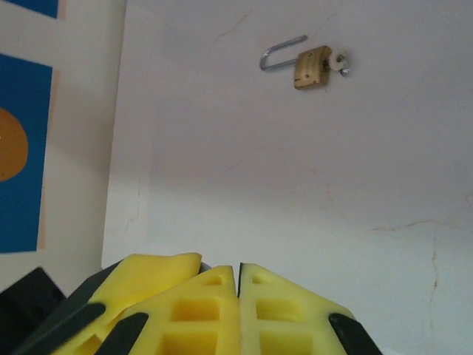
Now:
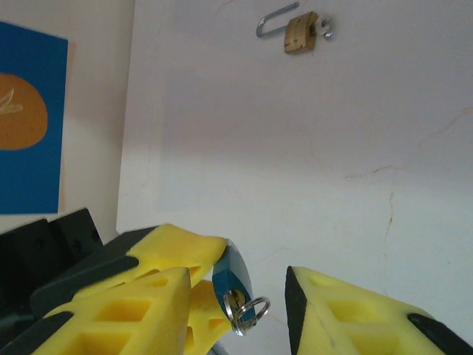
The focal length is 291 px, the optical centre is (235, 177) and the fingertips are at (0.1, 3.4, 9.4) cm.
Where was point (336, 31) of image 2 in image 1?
[354, 67]
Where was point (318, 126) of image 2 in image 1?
[336, 169]
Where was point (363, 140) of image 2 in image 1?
[393, 188]
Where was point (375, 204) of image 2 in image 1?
[413, 263]
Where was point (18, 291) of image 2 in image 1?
out of view
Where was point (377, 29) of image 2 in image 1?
[405, 66]
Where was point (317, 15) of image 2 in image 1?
[330, 49]
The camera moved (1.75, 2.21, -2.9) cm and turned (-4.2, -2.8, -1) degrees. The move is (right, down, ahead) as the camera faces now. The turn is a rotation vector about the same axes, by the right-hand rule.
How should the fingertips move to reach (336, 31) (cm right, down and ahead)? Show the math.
Same point in image 1: (354, 67)
Lens distortion: small
With the camera's turn undone = (354, 67) rotated by (4.2, 2.8, 1) degrees = (377, 41)
Disparity in x = 377 − 336 = 41 px
Pixels from centre = 377 − 235 = 142 px
Depth = (focal length × move right − pixels from centre × move ahead) ÷ disparity = (291 × 1.75 − 142 × (-2.9)) ÷ 41 = (509.25 − (-411.8)) ÷ 41 = 921.05 ÷ 41 = 22.5 cm
Right of the camera = (x − centre x) × depth ÷ focal length = (336 − 235) × 22.5 ÷ 291 = 7.8 cm
Down from the camera = (y − centre y) × depth ÷ focal length = (31 − 177) × 22.5 ÷ 291 = -11.3 cm
From the fingertips = (right, down, depth) − fingertips = (7.8, -11.3, 22.5) − (0.1, 3.4, 9.4) = (7.7, -14.7, 13.1) cm
Is that point where the fingertips would close? no
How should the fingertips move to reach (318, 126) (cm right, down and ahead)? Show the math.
Same point in image 1: (336, 169)
Lens distortion: small
With the camera's turn undone = (336, 169) rotated by (4.2, 2.8, 1) degrees = (353, 149)
Disparity in x = 353 − 318 = 35 px
Pixels from centre = 353 − 235 = 118 px
Depth = (focal length × move right − pixels from centre × move ahead) ÷ disparity = (291 × 1.75 − 118 × (-2.9)) ÷ 35 = (509.25 − (-342.2)) ÷ 35 = 851.45 ÷ 35 = 24.3 cm
Right of the camera = (x − centre x) × depth ÷ focal length = (318 − 235) × 24.3 ÷ 291 = 6.9 cm
Down from the camera = (y − centre y) × depth ÷ focal length = (126 − 177) × 24.3 ÷ 291 = -4.3 cm
From the fingertips = (right, down, depth) − fingertips = (6.9, -4.3, 24.3) − (0.1, 3.4, 9.4) = (6.8, -7.7, 14.9) cm
Is that point where the fingertips would close? no
